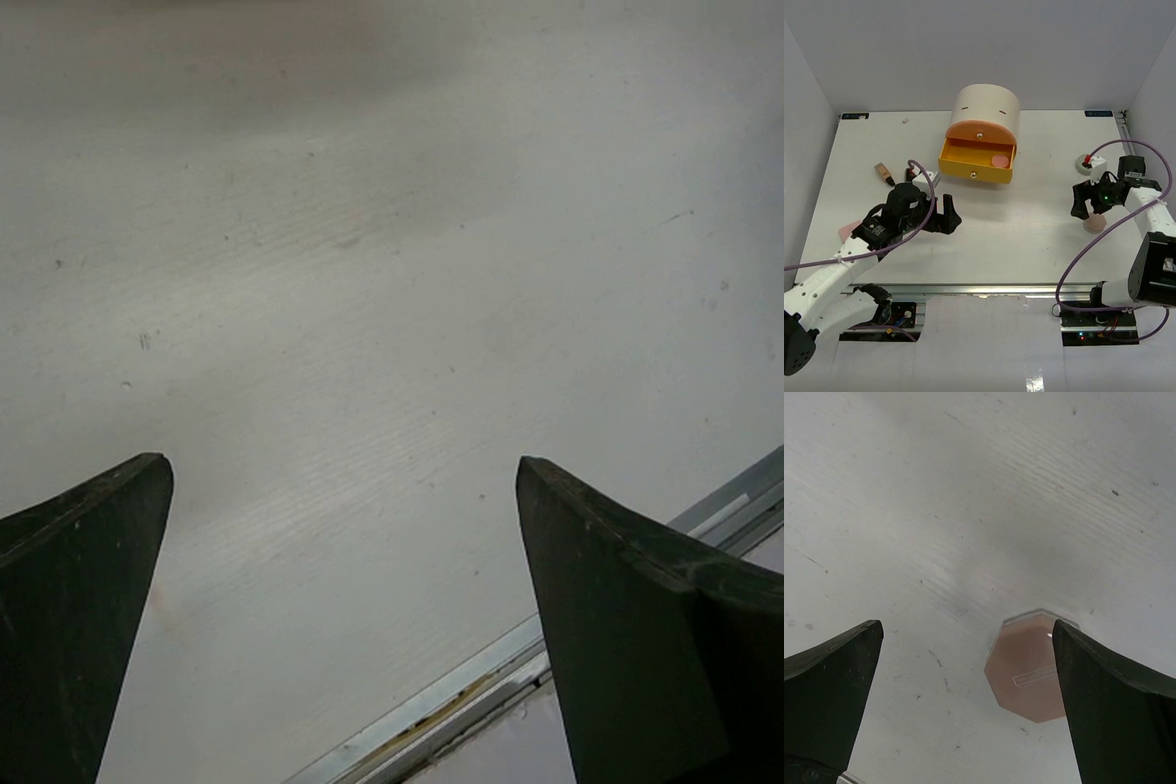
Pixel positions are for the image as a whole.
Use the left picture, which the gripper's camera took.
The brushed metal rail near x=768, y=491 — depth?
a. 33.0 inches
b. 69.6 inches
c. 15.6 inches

c

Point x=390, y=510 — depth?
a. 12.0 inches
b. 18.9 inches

a

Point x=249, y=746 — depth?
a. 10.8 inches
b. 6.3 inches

a

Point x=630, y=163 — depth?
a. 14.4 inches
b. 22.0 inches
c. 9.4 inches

a

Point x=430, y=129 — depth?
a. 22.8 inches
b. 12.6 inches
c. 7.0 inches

b

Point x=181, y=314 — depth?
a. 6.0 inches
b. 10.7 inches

b

